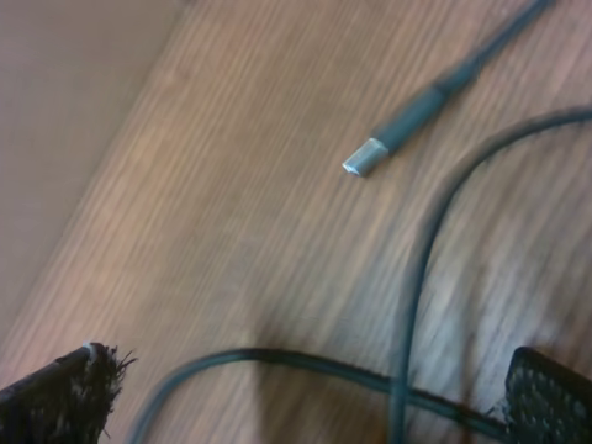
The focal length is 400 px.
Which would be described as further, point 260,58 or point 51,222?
point 51,222

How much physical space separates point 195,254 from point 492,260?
12.0 cm

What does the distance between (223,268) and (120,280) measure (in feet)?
0.213

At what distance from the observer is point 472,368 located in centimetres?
11.1

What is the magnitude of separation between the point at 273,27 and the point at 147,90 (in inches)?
3.40

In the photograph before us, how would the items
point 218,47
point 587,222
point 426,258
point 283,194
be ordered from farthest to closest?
point 218,47
point 283,194
point 426,258
point 587,222

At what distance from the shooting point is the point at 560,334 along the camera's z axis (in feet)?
0.335

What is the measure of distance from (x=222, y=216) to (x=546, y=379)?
0.133 m

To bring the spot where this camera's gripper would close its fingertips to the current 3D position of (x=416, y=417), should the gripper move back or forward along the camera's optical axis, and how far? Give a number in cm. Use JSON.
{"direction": "forward", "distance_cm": 2.0}

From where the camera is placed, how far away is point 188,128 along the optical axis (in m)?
0.205

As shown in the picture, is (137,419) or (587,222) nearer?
(587,222)

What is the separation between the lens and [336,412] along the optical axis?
12.8cm

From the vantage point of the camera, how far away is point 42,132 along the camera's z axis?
208 millimetres

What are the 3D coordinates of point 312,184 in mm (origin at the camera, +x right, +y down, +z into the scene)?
(7, -15, 157)

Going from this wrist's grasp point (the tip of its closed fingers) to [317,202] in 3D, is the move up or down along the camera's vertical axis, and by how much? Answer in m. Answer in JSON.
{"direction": "up", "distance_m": 0.042}

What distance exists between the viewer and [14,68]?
0.190 metres

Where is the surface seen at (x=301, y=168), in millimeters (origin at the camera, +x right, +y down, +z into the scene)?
(3, -22, 161)

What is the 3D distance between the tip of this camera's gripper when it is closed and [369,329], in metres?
0.040

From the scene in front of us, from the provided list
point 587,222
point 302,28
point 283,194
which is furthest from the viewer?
point 302,28

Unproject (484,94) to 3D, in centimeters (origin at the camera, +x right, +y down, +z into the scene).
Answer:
(6.3, -4.3, 13.1)

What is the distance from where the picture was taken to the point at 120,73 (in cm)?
22.5

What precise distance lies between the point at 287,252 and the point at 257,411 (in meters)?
0.058

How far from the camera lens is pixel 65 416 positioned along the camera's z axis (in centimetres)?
7.7

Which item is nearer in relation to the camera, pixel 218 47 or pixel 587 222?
pixel 587 222

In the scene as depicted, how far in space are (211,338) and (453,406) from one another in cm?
9.3

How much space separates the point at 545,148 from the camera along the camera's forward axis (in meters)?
0.116

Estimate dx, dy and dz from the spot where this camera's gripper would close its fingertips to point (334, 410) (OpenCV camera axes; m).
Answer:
(0.008, 0.026, 0.033)
